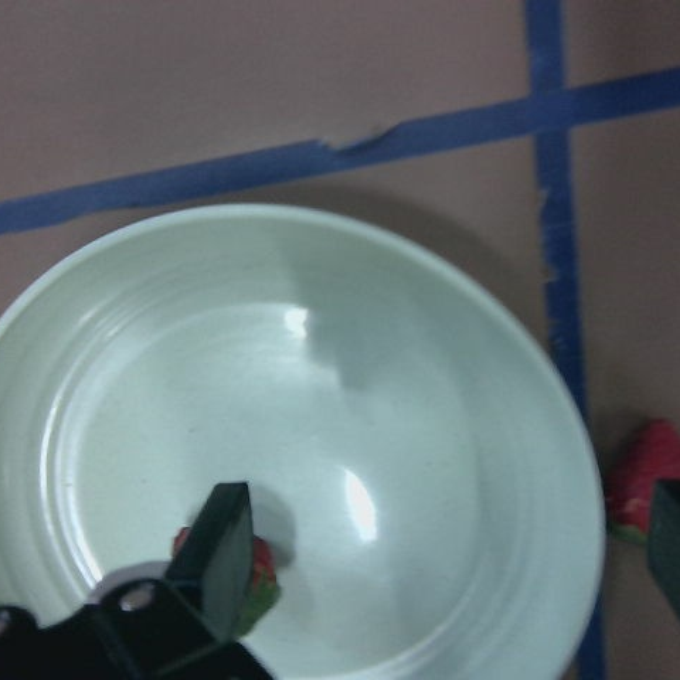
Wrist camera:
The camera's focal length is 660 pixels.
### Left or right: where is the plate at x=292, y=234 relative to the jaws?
Left

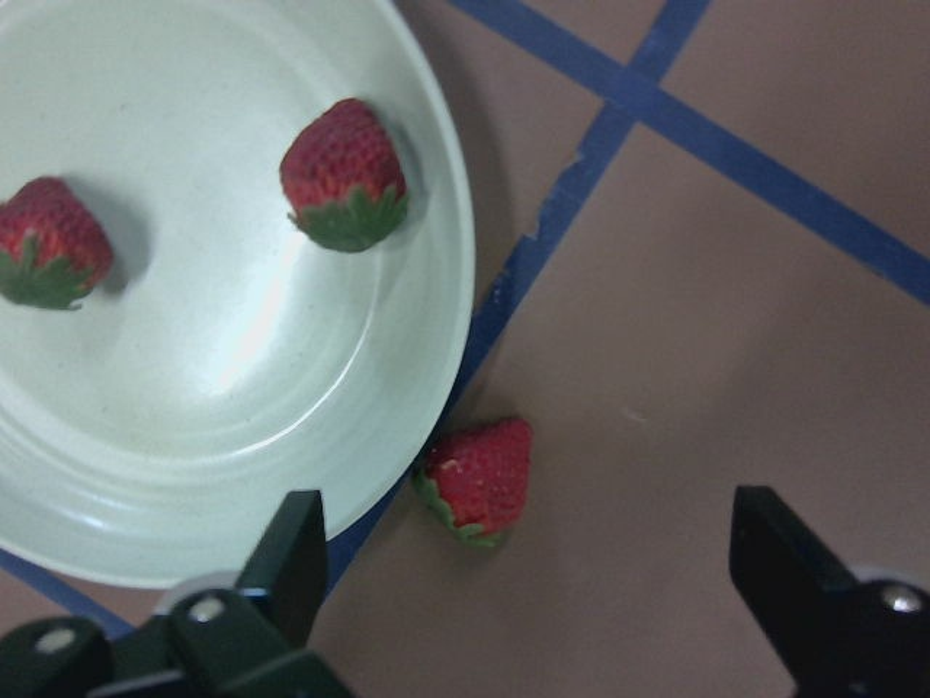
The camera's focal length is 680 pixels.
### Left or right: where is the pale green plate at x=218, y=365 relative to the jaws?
Left

